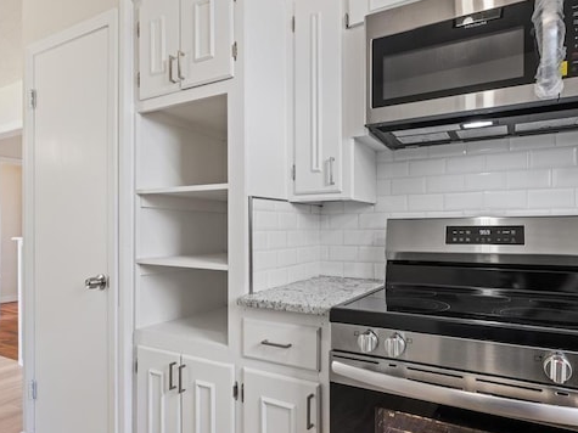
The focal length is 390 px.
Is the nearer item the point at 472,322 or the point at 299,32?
the point at 472,322

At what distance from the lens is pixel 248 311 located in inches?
57.8

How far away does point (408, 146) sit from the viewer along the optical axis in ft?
5.69

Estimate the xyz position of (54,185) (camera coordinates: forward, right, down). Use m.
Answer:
(2.07, -1.21, -0.16)

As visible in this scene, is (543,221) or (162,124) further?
(162,124)

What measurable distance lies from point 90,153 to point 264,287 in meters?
1.10

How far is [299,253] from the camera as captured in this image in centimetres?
184

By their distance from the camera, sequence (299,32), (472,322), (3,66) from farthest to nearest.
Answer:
(3,66) > (299,32) > (472,322)

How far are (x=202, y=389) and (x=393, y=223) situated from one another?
1039 mm

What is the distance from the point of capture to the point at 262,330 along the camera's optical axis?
4.66 ft

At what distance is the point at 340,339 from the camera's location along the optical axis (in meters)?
1.17

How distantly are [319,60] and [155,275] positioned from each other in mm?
1247

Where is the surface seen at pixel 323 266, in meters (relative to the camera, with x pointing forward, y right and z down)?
(1.97, 0.17, 0.26)

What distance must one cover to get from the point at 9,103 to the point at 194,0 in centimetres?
295

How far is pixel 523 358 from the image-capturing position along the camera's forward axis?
92 centimetres

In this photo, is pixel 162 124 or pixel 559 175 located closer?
pixel 559 175

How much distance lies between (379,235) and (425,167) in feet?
1.24

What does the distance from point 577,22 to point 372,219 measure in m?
1.04

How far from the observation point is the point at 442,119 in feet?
4.50

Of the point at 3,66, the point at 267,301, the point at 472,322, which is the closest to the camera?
the point at 472,322

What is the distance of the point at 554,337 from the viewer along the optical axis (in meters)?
0.89

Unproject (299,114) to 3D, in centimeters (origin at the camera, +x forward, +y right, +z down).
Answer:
(171, 5, -44)

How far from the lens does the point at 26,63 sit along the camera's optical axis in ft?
7.23
